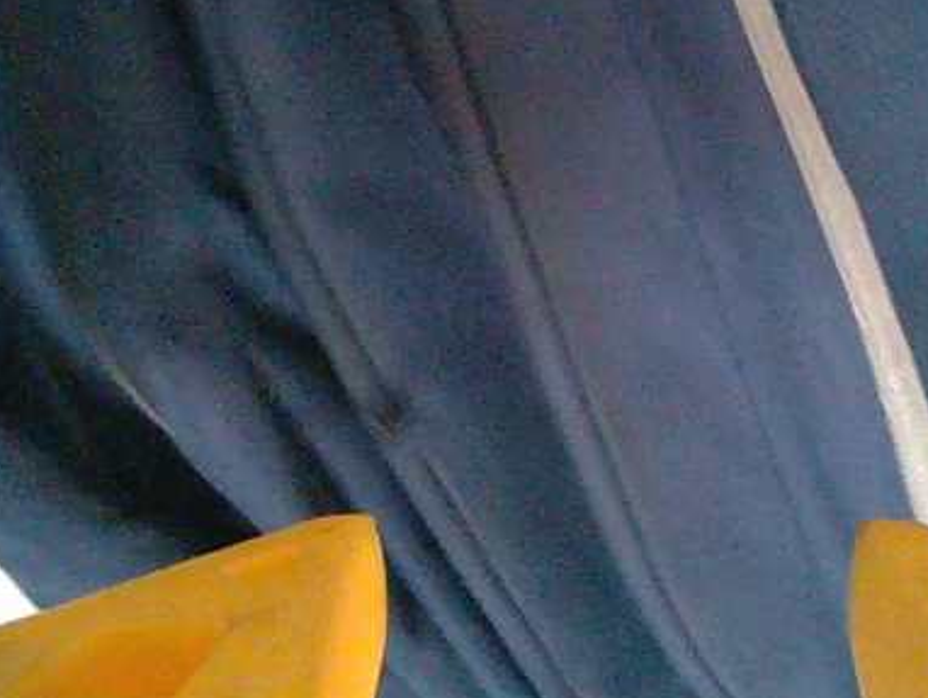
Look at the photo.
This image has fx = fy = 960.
**Find the offset of the backpack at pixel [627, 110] from the fingertip point, expressed in the gripper frame.
A) right: 0.3cm / down: 2.2cm / forward: 6.7cm
B) right: 0.3cm / up: 2.2cm / forward: 6.7cm**
B) right: 0.3cm / up: 2.2cm / forward: 6.7cm

